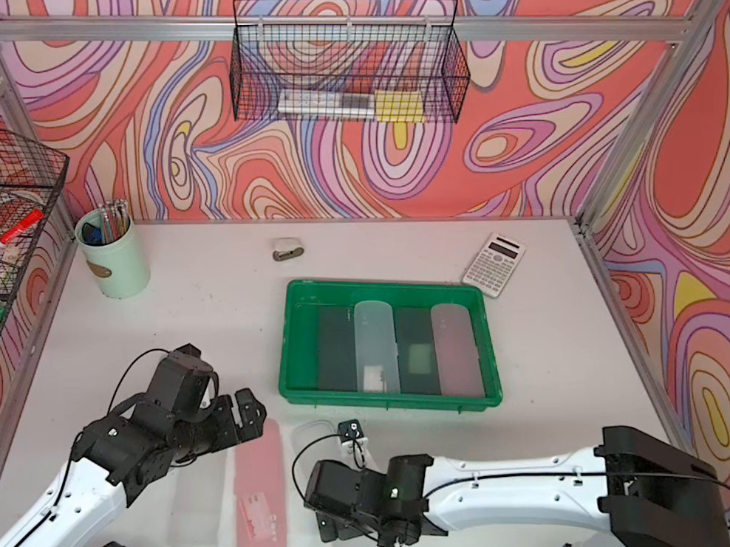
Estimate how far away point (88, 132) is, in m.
1.086
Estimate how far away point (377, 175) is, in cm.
118.4
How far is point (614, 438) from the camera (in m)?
0.469
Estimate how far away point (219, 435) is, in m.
0.704
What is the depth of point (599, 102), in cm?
105.0
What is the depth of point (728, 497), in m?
0.868
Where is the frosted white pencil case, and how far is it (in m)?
(376, 345), 1.015 m
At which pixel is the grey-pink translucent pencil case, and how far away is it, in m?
(462, 374), 0.966 m
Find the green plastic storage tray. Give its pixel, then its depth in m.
(365, 344), 1.022 m
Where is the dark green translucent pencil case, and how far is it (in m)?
(414, 324), 1.026 m
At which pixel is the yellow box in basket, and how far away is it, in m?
(411, 102), 0.931 m
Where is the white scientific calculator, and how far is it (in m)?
(490, 272), 1.120 m
